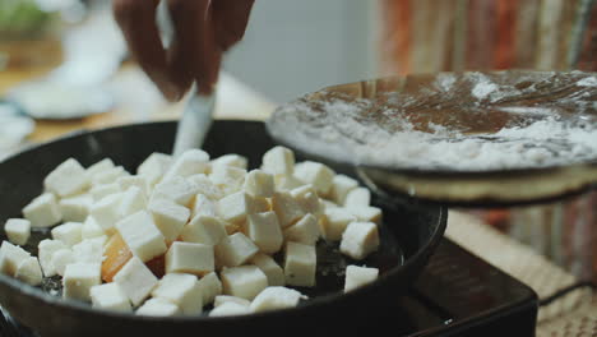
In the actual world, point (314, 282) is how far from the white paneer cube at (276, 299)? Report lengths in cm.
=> 5.4 cm.
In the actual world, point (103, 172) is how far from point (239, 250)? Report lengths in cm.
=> 13.6 cm.
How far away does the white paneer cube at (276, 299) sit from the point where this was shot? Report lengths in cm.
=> 44.6 cm.
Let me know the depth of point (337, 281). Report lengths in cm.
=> 50.1 cm.
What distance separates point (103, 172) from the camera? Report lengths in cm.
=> 57.7 cm.
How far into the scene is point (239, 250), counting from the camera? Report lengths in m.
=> 0.482 m.
